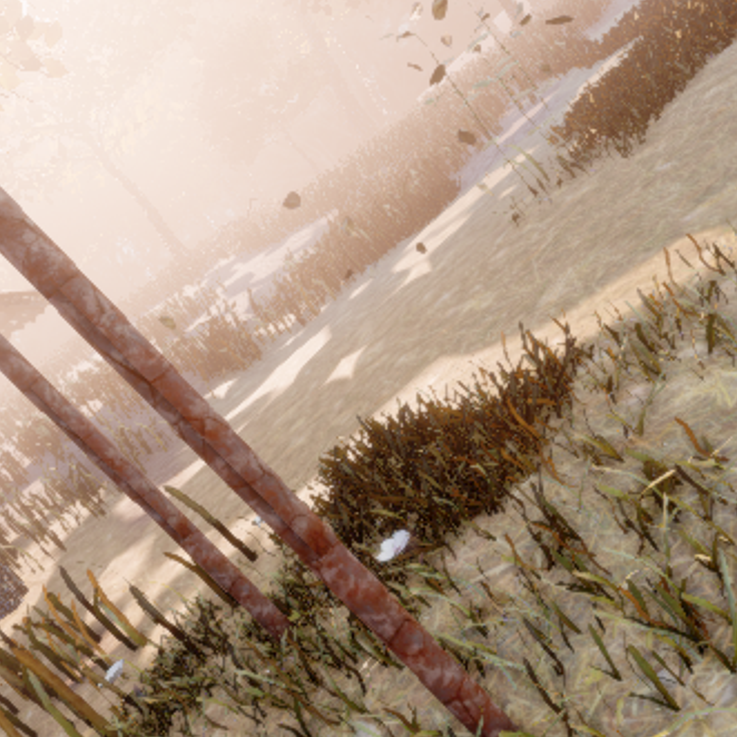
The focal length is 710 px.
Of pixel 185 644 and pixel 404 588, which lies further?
pixel 185 644

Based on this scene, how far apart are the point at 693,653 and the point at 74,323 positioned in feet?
8.35

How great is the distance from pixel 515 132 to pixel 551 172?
31.6 ft

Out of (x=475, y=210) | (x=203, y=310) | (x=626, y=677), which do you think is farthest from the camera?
(x=203, y=310)

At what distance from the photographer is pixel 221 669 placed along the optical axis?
5.03 m

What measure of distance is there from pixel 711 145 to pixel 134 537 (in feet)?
34.1

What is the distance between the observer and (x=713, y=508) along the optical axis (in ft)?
10.8

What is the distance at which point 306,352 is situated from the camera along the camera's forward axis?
50.5ft

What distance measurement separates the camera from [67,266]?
239 centimetres

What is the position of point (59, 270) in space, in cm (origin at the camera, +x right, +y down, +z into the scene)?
(-105, -33, 236)

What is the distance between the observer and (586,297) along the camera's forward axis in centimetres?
669

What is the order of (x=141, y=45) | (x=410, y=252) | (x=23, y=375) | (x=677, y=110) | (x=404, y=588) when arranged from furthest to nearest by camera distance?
(x=141, y=45), (x=410, y=252), (x=677, y=110), (x=23, y=375), (x=404, y=588)

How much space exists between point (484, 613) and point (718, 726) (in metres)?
1.33

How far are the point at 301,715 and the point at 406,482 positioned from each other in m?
1.81

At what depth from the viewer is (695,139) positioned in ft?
27.2

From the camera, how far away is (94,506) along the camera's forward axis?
14.3 meters

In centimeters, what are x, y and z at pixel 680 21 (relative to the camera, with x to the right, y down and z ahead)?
(517, -577, 1252)

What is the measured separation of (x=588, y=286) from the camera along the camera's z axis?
6.90 metres

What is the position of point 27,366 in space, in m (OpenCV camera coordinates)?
(-2.06, 0.00, 4.19)

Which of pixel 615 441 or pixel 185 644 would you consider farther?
pixel 185 644

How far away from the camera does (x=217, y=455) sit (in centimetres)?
252

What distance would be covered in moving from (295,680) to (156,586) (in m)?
5.50

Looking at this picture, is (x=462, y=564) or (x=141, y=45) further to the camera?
(x=141, y=45)
